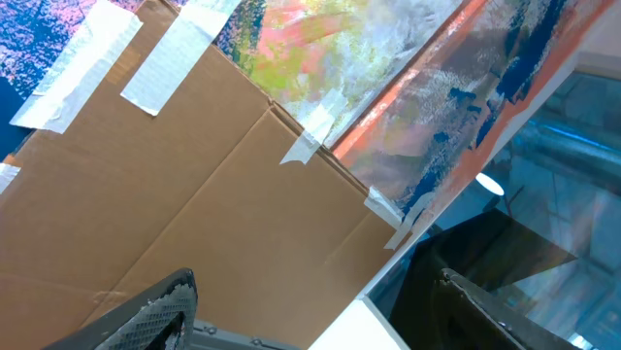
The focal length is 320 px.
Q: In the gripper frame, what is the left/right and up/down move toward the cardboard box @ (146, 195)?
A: left: 0.246m, down: 0.159m
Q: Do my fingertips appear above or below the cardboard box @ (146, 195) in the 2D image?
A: below
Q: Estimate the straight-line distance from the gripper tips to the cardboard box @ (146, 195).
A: 0.441m
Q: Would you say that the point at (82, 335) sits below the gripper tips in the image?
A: yes
